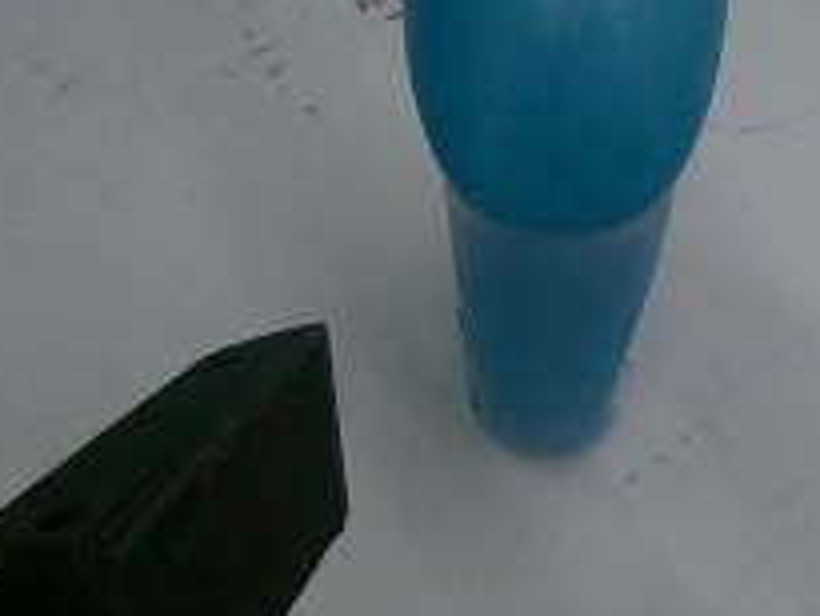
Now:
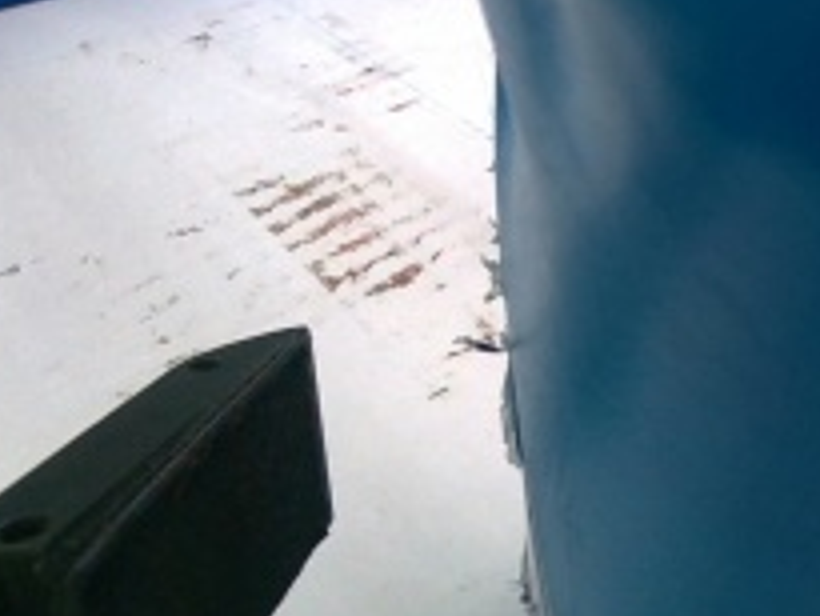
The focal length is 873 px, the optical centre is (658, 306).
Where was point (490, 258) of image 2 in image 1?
hidden
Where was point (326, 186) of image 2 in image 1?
out of view
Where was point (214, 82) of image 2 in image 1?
out of view
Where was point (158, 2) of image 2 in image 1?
out of view
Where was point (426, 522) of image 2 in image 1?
[414, 184]
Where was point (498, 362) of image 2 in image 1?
hidden
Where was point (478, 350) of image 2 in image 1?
hidden
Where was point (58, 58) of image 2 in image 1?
out of view
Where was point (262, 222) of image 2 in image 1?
out of view
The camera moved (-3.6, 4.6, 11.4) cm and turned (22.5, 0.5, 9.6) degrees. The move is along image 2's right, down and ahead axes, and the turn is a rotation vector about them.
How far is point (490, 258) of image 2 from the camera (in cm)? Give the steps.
Same point in image 1: hidden, so can't triangulate
Depth ≈ 24.2 cm
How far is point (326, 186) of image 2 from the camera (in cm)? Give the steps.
Same point in image 1: out of view, so can't triangulate
Depth ≈ 26.5 cm
